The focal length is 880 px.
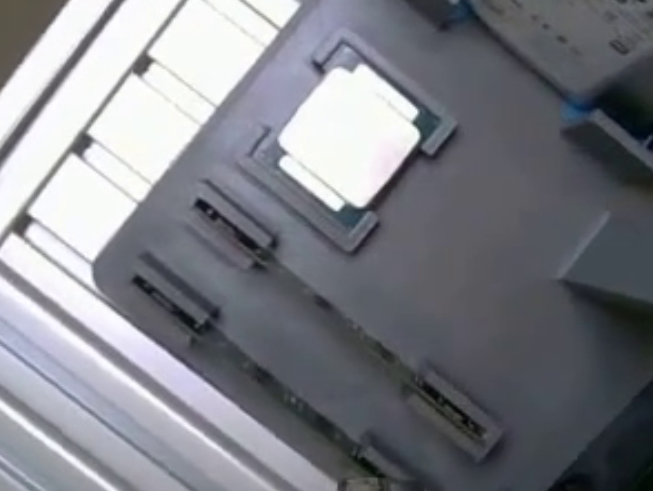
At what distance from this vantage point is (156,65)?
13.88 inches

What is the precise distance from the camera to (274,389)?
0.34 metres

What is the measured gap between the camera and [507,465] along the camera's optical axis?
13.42 inches

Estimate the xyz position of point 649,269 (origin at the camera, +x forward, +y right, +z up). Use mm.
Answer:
(262, 96, -7)

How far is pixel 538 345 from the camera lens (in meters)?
0.34

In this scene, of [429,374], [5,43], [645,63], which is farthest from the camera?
[5,43]

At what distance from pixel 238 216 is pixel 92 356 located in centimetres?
8.9

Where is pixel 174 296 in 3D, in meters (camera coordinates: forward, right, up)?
(0.317, -0.055, -0.019)

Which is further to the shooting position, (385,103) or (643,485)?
(385,103)

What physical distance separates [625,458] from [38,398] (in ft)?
0.73

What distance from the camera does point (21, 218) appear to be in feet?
1.14

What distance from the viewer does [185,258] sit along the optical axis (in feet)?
1.11

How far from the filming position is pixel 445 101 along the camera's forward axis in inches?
13.31

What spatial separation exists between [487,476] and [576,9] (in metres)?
0.18

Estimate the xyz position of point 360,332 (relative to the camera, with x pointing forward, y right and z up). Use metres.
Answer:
(0.338, 0.013, -0.033)

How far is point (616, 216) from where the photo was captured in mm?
340

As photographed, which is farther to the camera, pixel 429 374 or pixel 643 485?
pixel 429 374

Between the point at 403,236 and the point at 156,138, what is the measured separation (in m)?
0.10

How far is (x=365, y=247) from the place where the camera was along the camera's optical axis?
1.114 feet

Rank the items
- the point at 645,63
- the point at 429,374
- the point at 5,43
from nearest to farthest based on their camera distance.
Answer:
the point at 645,63, the point at 429,374, the point at 5,43

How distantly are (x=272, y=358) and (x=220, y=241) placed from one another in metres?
0.06

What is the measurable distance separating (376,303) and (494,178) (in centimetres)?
6.6

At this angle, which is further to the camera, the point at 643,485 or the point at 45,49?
the point at 45,49
